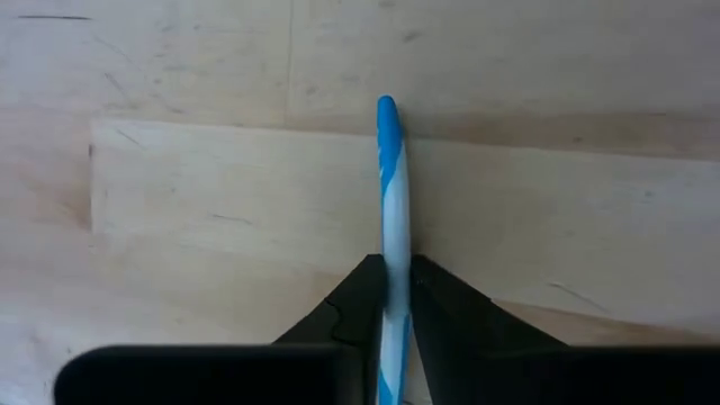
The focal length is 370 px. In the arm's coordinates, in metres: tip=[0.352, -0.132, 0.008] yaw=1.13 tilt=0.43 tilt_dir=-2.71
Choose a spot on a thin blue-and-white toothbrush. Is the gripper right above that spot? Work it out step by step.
Thin blue-and-white toothbrush: at (392, 214)
Where the gripper would land: (396, 269)
Gap right in the picture ≈ 0.000 m
Gap up in the picture ≈ 0.018 m
Picture right, in the arm's axes = (cos(yaw), sin(yaw)) = (cos(1.13), sin(1.13)) = (0.427, 0.904)
Picture up, in the arm's axes = (-sin(yaw), cos(yaw)) = (-0.904, 0.427)
Move = gap right × picture right + gap up × picture up = 0.000 × (0.427, 0.904) + 0.018 × (-0.904, 0.427) = (-0.016, 0.008) m
Target = tip + move = (0.352, -0.132) + (-0.016, 0.008) = (0.336, -0.124) m
Length of the move = √((-0.016)² + 0.008²) = 0.018 m
Lined up (within 0.02 m)? 0.018 < 0.02, so yes
